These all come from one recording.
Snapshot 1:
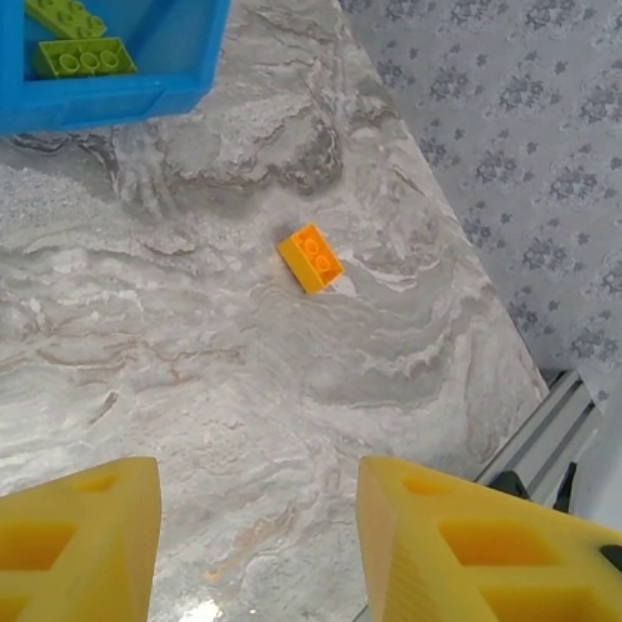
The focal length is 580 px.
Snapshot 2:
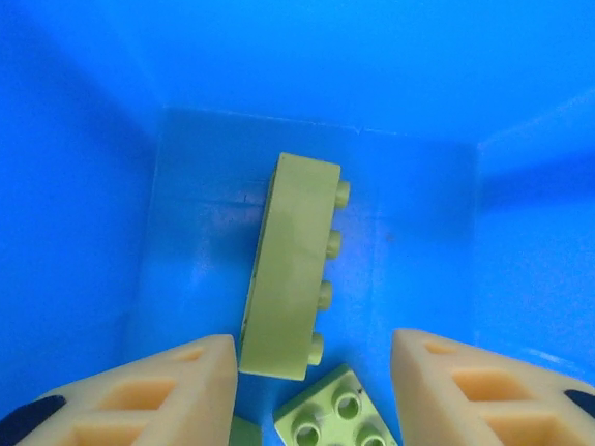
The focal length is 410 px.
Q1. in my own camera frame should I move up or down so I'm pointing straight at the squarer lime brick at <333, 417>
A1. down

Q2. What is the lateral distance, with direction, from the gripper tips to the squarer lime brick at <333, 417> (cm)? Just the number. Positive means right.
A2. +0.7

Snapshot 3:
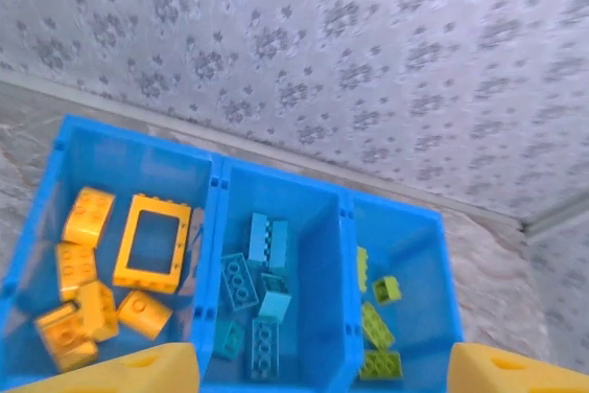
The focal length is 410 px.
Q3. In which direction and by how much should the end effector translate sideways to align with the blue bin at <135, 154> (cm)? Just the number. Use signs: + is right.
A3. -19.1

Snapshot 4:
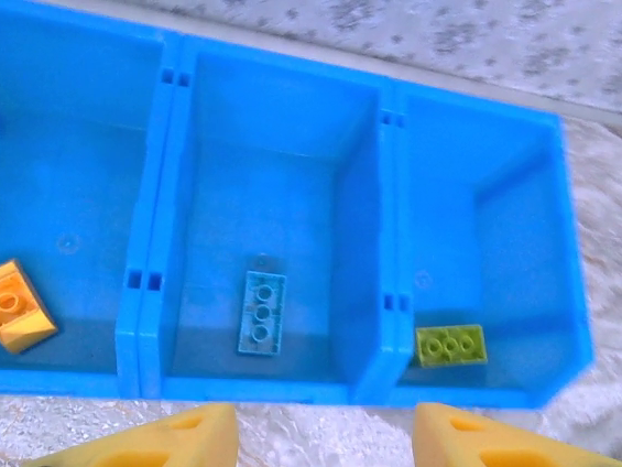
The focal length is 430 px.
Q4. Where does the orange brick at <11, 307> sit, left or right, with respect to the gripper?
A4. left

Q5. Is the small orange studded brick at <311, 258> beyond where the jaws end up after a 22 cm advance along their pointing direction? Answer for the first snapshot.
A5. Yes

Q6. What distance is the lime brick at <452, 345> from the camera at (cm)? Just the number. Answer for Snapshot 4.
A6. 37.7

